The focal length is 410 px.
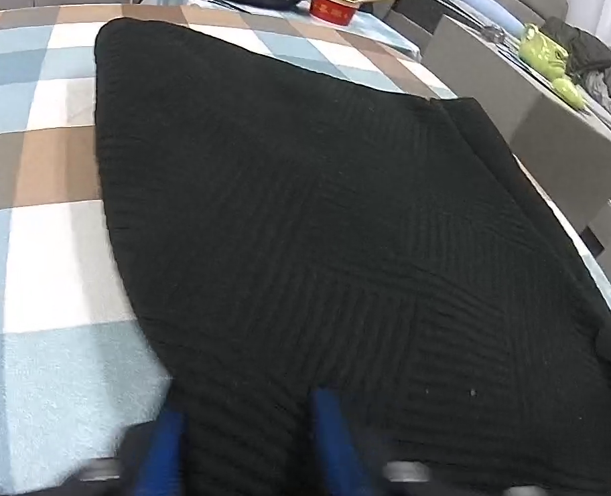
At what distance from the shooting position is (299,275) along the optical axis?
193mm

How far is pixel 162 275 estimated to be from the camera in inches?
6.57

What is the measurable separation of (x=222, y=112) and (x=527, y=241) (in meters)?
0.244

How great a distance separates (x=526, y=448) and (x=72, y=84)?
1.193 ft

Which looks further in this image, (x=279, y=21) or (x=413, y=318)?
(x=279, y=21)

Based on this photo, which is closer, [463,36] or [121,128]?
[121,128]

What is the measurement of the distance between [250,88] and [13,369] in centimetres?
24.0

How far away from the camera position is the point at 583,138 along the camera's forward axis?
2.160 feet

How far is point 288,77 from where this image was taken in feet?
1.027

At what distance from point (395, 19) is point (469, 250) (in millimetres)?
2346

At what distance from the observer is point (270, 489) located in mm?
126

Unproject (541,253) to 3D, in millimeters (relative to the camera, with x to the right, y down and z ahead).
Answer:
(186, 0, 287)

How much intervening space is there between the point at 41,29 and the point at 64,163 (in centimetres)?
24.9

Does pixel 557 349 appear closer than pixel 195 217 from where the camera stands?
No

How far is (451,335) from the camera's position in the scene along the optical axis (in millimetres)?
207

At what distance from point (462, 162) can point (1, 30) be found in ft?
1.515

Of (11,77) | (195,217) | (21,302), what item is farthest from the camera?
(11,77)

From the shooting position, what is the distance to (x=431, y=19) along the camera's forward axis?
1954 millimetres

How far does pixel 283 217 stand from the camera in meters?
0.213

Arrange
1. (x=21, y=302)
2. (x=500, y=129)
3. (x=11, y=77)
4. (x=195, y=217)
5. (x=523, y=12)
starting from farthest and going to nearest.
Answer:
(x=523, y=12)
(x=500, y=129)
(x=11, y=77)
(x=195, y=217)
(x=21, y=302)

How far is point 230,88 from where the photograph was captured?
27.2cm

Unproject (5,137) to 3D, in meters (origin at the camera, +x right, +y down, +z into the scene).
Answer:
(-0.169, -0.070, 0.187)

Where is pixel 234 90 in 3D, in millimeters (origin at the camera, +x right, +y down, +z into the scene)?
(-47, -112, 273)
